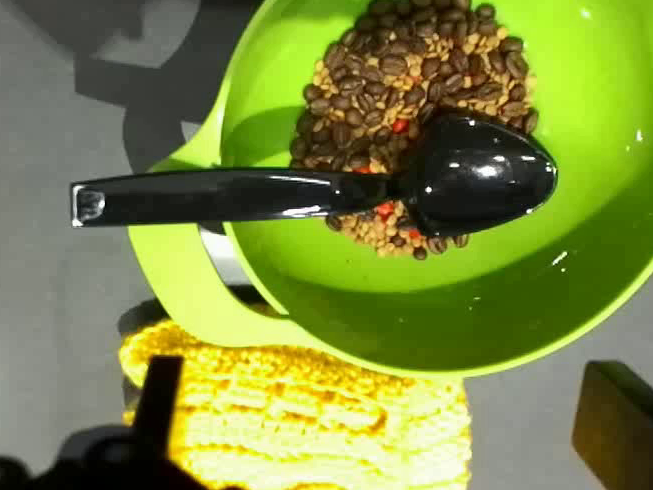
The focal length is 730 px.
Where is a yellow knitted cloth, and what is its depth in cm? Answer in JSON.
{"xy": [340, 439], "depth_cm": 36.6}
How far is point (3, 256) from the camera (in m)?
0.394
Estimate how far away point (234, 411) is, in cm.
37.0
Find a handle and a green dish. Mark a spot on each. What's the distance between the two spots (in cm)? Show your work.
Handle: pixel (233, 194), depth ~ 28.0 cm
Green dish: pixel (642, 51), depth ~ 31.8 cm
Offset across the image ~ 18.9 cm
Depth offset = 31.8 - 28.0 = 3.8 cm
Straight-line distance = sqrt(offset across the image**2 + depth offset**2) = sqrt(18.9**2 + 3.8**2) = 19.3 cm
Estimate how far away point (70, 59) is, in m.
0.355
